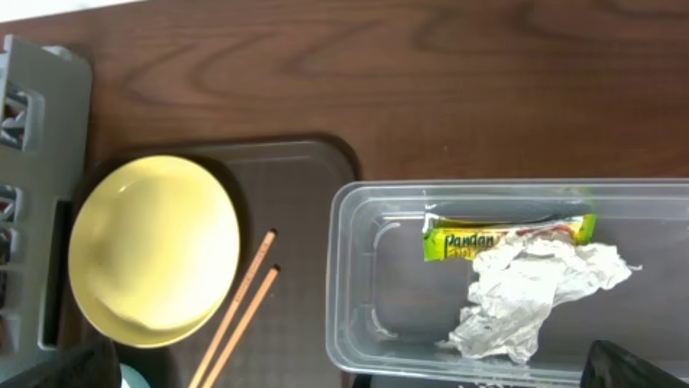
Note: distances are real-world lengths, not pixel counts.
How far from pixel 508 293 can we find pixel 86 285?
0.409 m

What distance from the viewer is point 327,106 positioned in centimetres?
47.2

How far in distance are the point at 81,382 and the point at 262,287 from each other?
14.37 inches

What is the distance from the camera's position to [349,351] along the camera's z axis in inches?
13.08

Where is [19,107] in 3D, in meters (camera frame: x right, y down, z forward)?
(-0.322, -0.085, 0.464)

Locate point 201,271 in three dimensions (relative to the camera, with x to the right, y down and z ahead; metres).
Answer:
(-0.140, 0.076, 0.460)

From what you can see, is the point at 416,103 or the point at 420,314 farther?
the point at 416,103

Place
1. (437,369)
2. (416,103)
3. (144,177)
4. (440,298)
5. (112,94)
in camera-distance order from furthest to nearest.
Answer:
(112,94) > (144,177) > (416,103) > (440,298) > (437,369)

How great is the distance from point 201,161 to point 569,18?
15.07 inches

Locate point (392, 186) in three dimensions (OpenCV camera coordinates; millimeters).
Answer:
(35, -5, 336)

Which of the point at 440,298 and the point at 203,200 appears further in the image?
the point at 203,200

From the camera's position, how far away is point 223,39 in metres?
0.515

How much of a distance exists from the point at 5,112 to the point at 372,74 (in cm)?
34.7

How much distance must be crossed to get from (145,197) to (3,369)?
19.8cm

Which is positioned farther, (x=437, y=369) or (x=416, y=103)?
(x=416, y=103)

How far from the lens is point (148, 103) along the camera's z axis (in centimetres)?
51.8

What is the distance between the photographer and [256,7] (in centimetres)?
51.5

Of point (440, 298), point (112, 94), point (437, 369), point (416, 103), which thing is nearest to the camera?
point (437, 369)

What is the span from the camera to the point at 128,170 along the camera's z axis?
48.3cm

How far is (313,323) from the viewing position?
427mm

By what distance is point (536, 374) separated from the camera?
0.350m

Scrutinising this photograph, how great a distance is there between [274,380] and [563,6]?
0.439 metres

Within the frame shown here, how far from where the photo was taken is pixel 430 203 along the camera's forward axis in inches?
15.02
